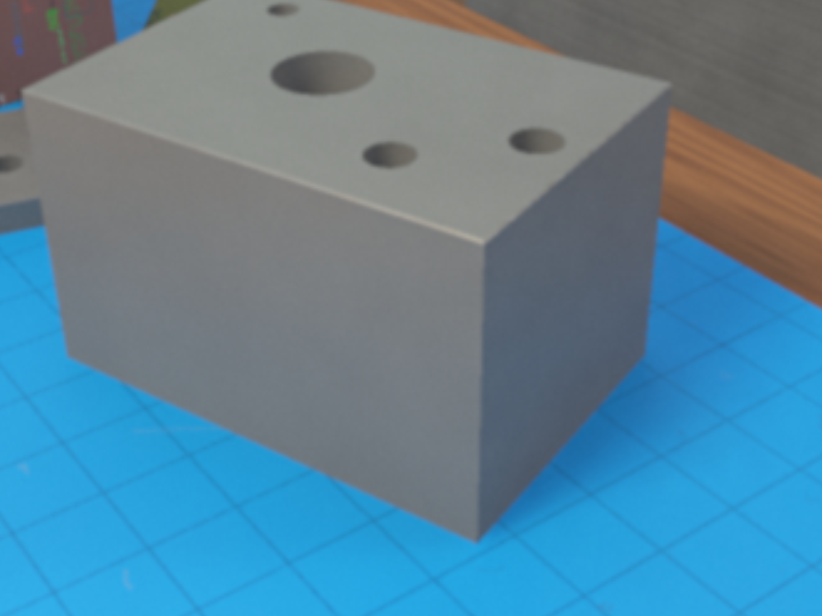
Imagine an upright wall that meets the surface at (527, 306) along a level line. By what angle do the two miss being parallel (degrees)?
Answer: 0 degrees
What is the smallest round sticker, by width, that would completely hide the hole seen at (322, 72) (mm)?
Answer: 24 mm
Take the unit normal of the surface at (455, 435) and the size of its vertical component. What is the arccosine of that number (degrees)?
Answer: 90 degrees
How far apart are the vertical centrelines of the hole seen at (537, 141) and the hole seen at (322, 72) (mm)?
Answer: 57 mm
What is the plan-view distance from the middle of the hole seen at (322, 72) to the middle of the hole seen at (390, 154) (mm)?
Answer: 43 mm
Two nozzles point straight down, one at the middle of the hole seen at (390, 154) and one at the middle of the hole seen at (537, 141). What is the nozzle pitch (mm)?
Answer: 30 mm
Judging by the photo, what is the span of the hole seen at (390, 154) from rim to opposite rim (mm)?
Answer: 11 mm
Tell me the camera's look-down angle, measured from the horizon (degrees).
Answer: 34 degrees
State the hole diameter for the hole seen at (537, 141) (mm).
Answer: 12 mm
